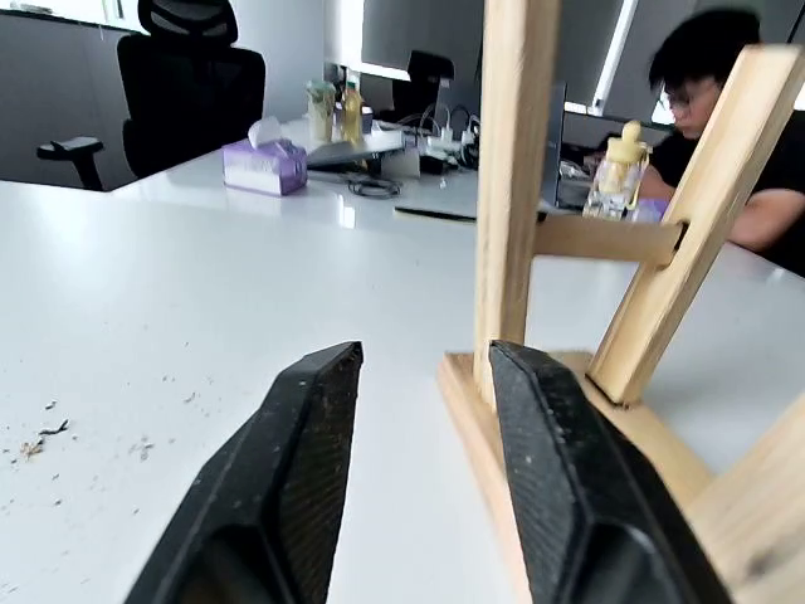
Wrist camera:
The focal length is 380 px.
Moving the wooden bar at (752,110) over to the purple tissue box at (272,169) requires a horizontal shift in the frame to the left.
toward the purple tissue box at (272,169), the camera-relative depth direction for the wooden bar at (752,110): farther
